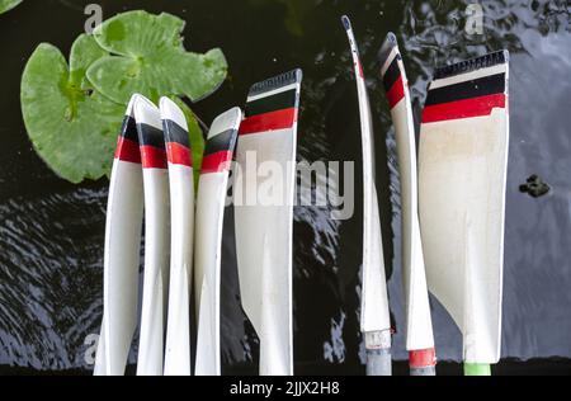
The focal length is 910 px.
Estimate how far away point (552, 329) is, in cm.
168.9
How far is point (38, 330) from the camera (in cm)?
170.8
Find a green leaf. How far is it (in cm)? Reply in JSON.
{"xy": [69, 112], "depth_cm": 169.9}
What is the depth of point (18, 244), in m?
1.739
